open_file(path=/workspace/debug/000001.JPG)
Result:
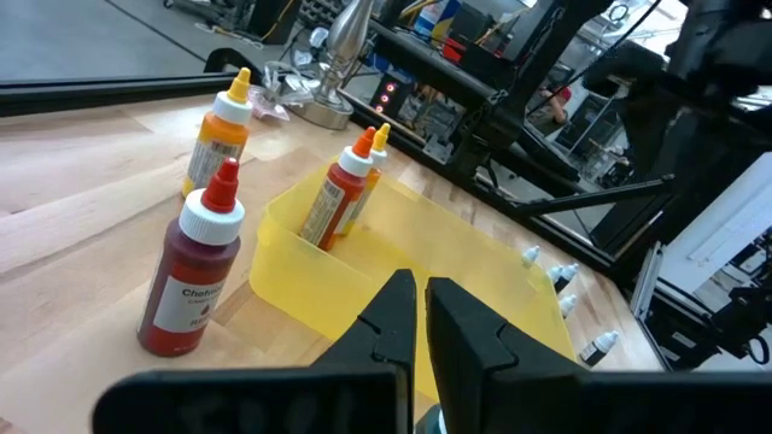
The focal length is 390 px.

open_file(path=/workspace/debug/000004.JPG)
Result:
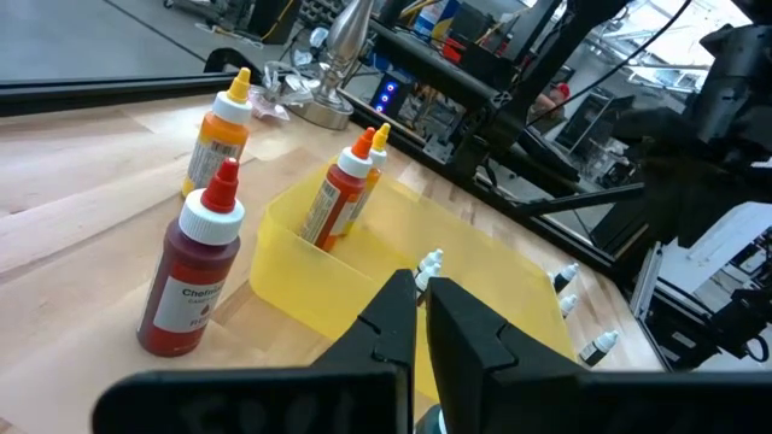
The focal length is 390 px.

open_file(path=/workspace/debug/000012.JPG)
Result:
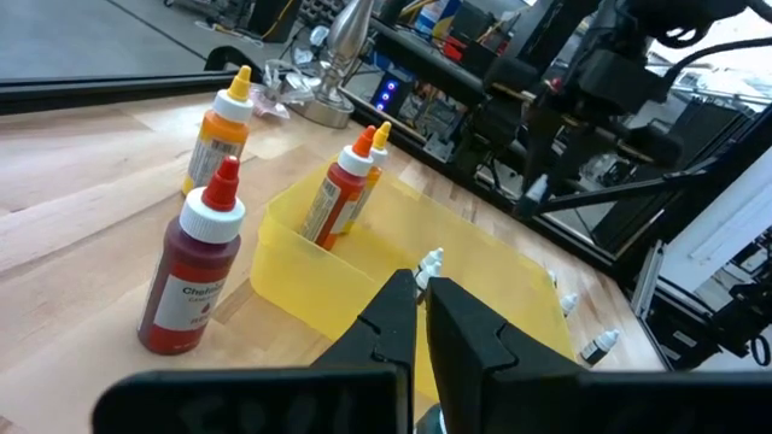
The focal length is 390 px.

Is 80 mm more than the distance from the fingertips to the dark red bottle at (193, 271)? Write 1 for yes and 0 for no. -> 0
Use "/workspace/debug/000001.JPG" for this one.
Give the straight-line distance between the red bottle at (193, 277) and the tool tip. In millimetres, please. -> 139 mm
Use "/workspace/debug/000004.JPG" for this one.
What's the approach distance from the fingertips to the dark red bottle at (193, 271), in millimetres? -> 76 mm
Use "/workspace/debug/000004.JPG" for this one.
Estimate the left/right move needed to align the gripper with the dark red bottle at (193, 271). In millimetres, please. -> left: 107 mm
